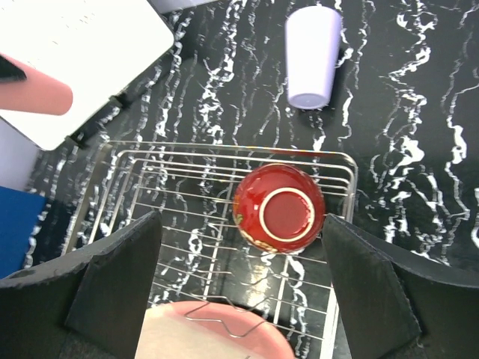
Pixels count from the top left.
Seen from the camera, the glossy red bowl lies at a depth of 31.8cm.
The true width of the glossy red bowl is 10.9cm.
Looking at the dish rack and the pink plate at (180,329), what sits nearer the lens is the pink plate.
